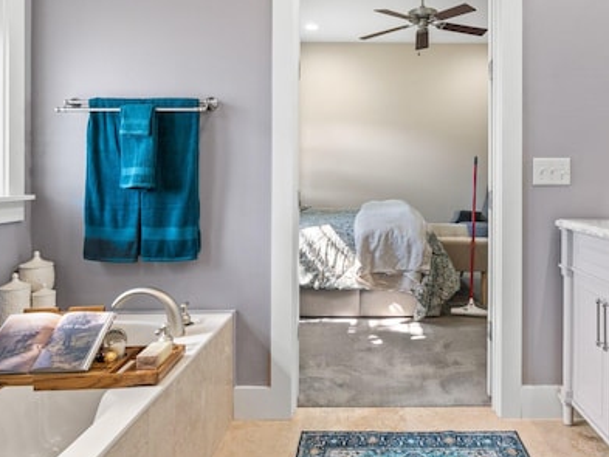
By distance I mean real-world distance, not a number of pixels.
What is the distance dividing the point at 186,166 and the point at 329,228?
179 centimetres

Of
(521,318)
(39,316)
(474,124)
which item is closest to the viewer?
(39,316)

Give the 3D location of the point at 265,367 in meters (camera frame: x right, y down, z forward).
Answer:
(-0.16, 0.60, 2.31)

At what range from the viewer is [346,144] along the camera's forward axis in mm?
6683

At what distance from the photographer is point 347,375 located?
2713 millimetres

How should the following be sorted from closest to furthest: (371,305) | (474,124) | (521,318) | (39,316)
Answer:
(39,316), (521,318), (371,305), (474,124)

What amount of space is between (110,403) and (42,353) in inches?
13.7

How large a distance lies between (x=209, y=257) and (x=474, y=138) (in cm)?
509

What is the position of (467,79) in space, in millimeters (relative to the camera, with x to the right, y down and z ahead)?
(2154, -1970, 6377)

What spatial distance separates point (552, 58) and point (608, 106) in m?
0.32

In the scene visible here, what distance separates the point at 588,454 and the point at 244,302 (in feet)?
4.91

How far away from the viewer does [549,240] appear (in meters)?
2.10

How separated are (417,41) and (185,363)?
3.82 metres

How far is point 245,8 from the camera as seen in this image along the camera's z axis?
218 centimetres

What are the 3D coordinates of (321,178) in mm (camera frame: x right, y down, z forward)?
(244, -667, 6749)

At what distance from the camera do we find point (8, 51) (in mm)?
2208

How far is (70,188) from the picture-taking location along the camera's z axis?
2.38 metres

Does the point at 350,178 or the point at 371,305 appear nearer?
the point at 371,305

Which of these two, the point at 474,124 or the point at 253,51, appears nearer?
the point at 253,51

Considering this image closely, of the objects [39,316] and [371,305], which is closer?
[39,316]

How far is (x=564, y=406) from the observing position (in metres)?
2.07

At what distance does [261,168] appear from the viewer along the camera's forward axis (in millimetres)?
2233

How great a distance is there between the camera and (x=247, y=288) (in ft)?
7.54
